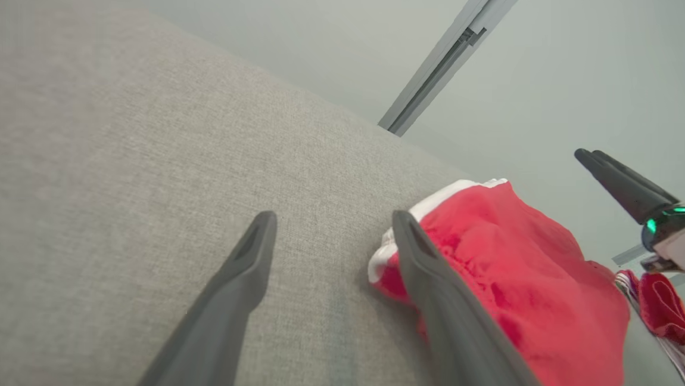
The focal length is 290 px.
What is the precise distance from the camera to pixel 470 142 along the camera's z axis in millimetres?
695

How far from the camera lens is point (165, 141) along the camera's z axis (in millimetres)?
144

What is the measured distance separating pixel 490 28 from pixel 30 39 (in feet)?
2.056

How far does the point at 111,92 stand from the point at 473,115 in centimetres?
65.9

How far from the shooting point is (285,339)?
0.357 ft

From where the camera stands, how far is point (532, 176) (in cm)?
76.6

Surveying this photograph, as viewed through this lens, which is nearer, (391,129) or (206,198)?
(206,198)

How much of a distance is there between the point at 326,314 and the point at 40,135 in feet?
0.455

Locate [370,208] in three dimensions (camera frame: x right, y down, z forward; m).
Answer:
(0.019, 0.010, 0.193)

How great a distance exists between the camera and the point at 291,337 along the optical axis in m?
0.110

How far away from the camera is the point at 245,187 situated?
149mm

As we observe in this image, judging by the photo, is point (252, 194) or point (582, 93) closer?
point (252, 194)

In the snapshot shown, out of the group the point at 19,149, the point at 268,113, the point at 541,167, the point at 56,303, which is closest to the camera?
the point at 56,303

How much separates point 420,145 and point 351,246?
0.590 m

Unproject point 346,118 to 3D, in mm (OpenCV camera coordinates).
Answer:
(5, -74, 289)

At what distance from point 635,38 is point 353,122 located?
643 mm

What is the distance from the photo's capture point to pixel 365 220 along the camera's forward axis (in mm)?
182

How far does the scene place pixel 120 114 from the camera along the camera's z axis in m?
0.141

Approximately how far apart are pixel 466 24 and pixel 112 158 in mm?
596

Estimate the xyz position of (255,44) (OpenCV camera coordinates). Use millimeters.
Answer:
(-159, -273, 535)

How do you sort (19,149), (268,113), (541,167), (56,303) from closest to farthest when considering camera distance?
(56,303) < (19,149) < (268,113) < (541,167)

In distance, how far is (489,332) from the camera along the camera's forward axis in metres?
0.060

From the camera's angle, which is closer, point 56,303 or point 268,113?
point 56,303
